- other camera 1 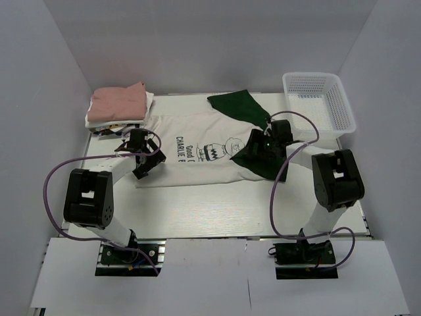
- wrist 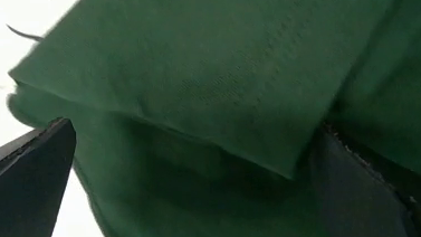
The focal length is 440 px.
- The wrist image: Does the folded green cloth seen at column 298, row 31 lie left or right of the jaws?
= right
